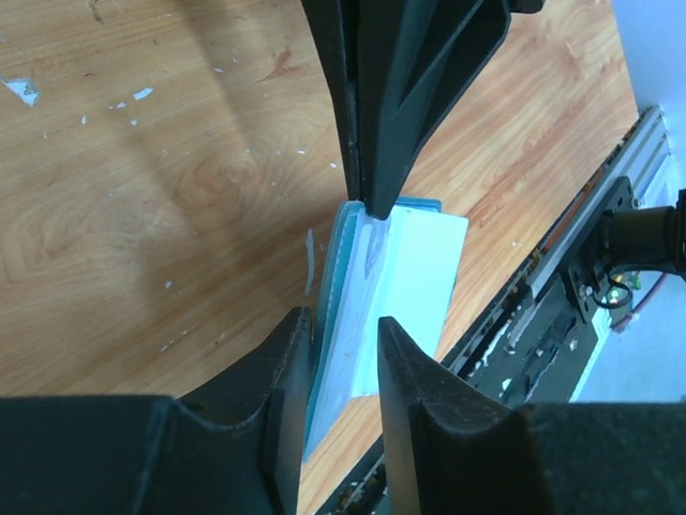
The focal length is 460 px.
> How far back is the point at (263, 287) relative to the point at (223, 373), as seen by the camera?
0.131 meters
> What distance is the point at (32, 384) from the camera at?
0.160 meters
> The point at (538, 387) — depth?
0.379 meters
